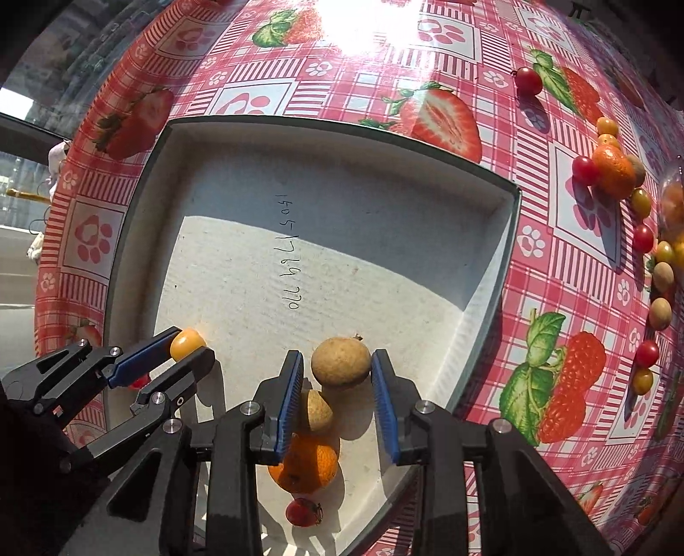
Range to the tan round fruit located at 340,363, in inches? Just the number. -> 4.2
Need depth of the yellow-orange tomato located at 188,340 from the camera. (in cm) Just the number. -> 13.2
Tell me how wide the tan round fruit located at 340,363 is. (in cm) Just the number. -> 2.6
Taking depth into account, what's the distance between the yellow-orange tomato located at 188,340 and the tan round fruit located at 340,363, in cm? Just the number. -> 9.0
